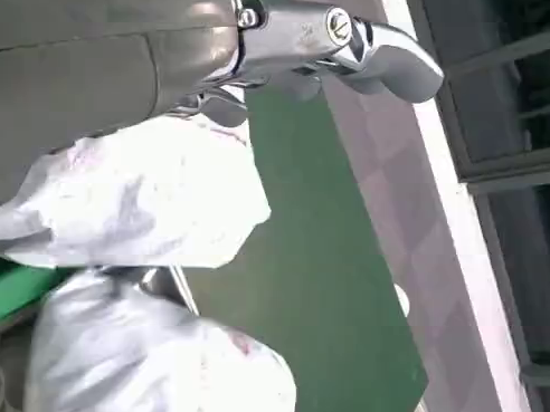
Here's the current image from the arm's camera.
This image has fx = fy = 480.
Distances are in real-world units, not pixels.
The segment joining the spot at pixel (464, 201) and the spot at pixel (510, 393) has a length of 0.94 m.
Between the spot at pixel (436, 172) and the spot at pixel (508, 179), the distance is 0.30 m.
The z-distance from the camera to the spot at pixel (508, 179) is 2.18 m.
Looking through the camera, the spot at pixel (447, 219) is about 2.32 m away.
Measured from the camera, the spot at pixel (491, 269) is 2.35 m away.
